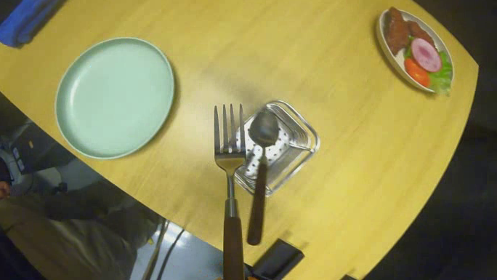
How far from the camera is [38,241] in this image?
230mm

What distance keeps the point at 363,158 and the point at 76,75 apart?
1.613 feet

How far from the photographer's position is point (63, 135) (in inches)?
11.49

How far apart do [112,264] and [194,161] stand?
11.92 inches

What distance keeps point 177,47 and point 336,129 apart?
0.929 feet

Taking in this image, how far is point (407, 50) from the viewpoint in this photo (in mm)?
351

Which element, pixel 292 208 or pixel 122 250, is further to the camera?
pixel 122 250

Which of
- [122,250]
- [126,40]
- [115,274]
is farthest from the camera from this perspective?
[122,250]

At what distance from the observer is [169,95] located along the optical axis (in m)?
0.322

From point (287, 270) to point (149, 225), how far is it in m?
0.525

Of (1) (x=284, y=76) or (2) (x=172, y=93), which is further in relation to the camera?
(1) (x=284, y=76)

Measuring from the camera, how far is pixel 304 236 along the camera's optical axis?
0.342 metres

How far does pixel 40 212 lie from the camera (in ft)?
0.977

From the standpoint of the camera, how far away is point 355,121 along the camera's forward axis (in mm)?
353

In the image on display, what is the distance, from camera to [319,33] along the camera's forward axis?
0.356 meters

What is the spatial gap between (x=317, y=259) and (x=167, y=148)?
0.321 metres

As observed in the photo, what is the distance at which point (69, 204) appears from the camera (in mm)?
421

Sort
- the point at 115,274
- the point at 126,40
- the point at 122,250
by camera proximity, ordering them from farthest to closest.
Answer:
the point at 122,250, the point at 115,274, the point at 126,40

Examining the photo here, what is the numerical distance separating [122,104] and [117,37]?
0.503ft

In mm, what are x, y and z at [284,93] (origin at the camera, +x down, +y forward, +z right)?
(-81, 347, 53)

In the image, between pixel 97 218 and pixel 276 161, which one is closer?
pixel 276 161

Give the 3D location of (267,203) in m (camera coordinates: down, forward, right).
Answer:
(0.106, 0.341, 0.029)

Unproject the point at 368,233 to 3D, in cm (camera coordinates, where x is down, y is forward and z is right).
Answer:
(17.6, 35.1, 21.6)
